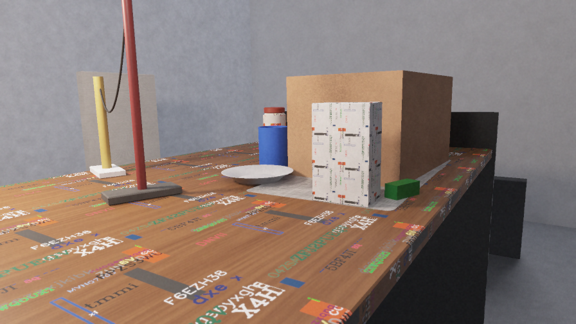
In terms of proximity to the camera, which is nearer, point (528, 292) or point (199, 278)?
point (199, 278)

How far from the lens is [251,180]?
77.8 centimetres

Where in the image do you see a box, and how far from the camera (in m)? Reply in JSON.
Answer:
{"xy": [346, 152], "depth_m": 0.618}

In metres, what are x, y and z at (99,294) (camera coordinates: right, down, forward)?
(-0.174, 0.122, 0.357)

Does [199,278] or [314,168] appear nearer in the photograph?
[199,278]

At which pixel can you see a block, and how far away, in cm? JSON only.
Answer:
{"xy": [402, 189], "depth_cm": 65.7}

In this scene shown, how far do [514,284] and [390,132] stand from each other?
5.690 ft

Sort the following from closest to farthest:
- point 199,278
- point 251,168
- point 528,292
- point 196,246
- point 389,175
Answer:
1. point 199,278
2. point 196,246
3. point 389,175
4. point 251,168
5. point 528,292

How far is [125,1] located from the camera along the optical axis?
0.650 meters

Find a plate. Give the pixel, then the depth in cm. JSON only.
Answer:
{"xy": [257, 173], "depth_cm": 88.2}

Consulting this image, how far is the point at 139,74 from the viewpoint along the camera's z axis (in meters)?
2.027

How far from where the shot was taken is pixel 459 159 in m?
1.062

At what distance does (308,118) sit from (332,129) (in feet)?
0.700

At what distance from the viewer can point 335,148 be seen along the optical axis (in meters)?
0.626

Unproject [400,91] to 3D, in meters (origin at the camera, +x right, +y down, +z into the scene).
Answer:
(0.207, -0.129, 0.707)

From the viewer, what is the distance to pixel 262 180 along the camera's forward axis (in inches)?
30.76

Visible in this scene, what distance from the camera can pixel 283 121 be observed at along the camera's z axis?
1.038 m

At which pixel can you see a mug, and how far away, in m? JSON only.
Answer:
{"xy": [273, 145], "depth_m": 0.947}

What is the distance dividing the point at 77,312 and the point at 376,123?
47.6 centimetres

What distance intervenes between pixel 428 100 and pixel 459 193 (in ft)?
0.715

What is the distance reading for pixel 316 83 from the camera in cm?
80.7
